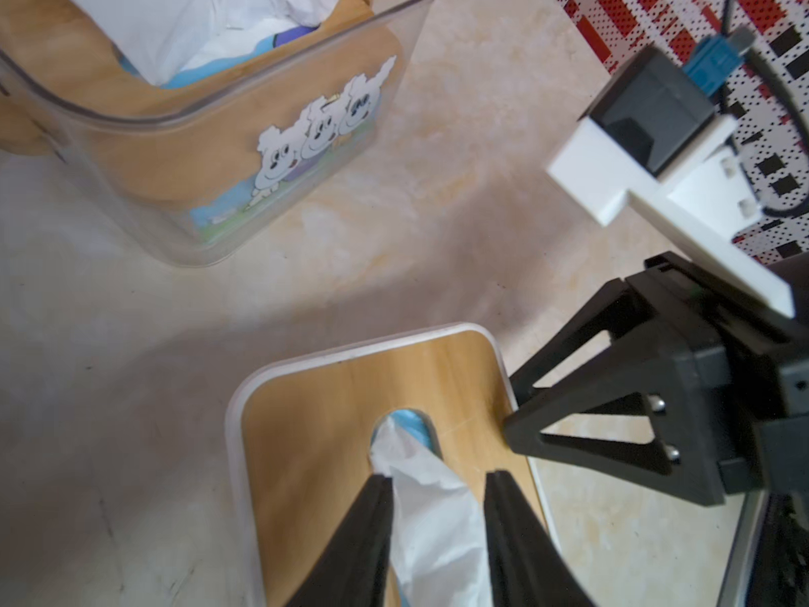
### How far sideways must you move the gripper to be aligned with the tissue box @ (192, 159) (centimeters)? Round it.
Close to 10 cm left.

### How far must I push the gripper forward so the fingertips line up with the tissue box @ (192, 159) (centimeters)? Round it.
Roughly 8 cm ahead of the tips.

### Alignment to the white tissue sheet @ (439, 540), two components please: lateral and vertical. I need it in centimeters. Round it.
About 0 cm right and 4 cm down.

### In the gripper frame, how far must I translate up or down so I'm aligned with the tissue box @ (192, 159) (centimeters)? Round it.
Move 7 cm up.

